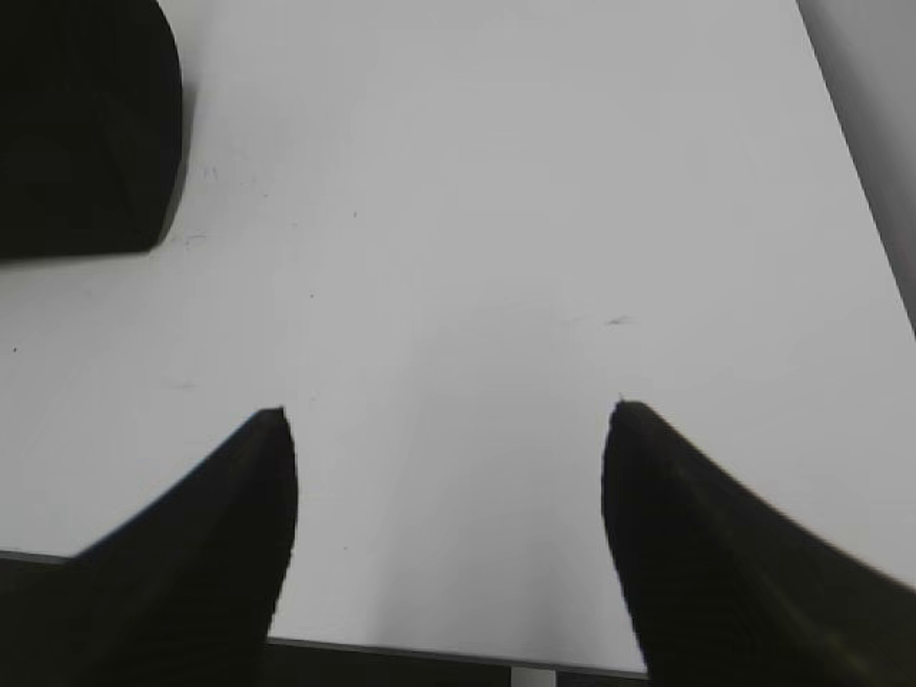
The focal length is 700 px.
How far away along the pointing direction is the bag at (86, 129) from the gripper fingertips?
Approx. 23.9 centimeters.

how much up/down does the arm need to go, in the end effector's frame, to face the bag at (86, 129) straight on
Should be 1.7 centimeters up.

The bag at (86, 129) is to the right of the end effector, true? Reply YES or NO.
NO

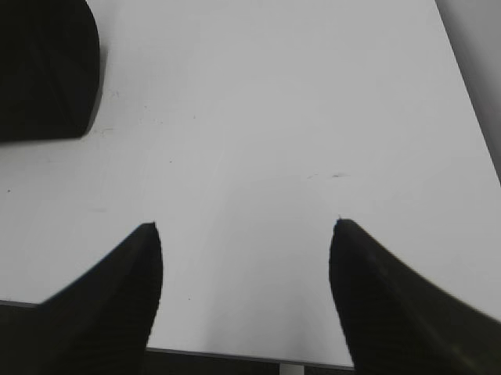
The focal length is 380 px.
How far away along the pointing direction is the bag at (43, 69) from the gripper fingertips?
Approx. 23.8 centimeters.

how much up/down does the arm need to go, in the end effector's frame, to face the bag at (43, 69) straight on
Should be 1.8 centimeters up.

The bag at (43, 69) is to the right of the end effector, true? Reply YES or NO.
NO

